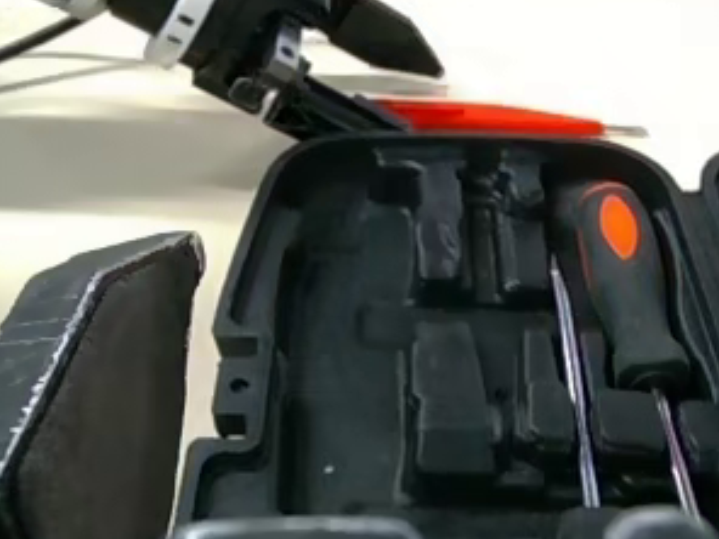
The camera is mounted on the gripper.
**What is the distance between the camera and pixel (227, 54)?
(A) 75.4 cm
(B) 34.8 cm
(C) 163.5 cm
(D) 354.1 cm**
(B)

**Order pixel (521, 523) and pixel (261, 256) by distance to the camera: which is closest?
(A) pixel (261, 256)
(B) pixel (521, 523)**
(B)

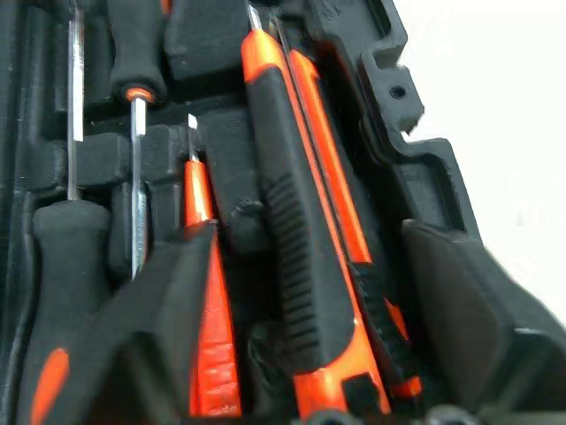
**What is the distance between the camera and pixel (125, 220)?
(A) 22.3 cm
(B) 45.7 cm
(C) 5.3 cm
(D) 10.9 cm**
(D)

**Order pixel (392, 297) and pixel (325, 70) by distance to the camera: which is closest?
(A) pixel (325, 70)
(B) pixel (392, 297)**
(B)

